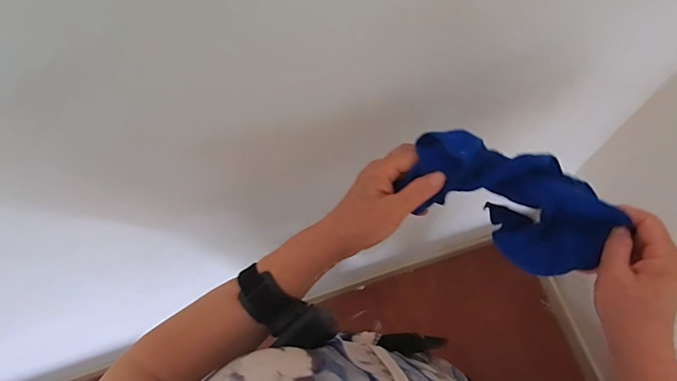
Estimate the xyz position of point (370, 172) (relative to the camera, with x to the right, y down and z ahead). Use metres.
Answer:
(0.029, -0.016, 0.370)

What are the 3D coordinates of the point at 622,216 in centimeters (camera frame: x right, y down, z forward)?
(26.1, 2.4, 36.8)

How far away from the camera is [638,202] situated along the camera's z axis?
595 millimetres

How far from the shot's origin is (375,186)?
0.362 m

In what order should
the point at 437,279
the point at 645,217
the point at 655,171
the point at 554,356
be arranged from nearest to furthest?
the point at 645,217
the point at 655,171
the point at 554,356
the point at 437,279

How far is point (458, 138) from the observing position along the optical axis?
0.370m

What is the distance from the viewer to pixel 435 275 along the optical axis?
4.176ft

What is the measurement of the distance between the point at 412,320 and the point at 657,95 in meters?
0.877

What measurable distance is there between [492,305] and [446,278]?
5.94 inches

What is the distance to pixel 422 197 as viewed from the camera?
35.6cm

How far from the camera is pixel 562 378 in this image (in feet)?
3.401

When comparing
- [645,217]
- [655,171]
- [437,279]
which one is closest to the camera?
[645,217]

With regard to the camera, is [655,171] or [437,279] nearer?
[655,171]

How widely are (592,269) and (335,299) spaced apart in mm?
944

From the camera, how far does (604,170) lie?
64.7 centimetres

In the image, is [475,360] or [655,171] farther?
[475,360]

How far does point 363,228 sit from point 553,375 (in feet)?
3.249

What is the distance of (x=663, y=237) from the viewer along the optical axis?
0.334m

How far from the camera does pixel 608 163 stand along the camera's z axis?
64.4cm

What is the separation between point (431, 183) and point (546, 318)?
1.000 m

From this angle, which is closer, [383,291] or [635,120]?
[635,120]

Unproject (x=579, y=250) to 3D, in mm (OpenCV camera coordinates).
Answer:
(222, 55, 368)

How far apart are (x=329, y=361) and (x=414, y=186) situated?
16.3 centimetres
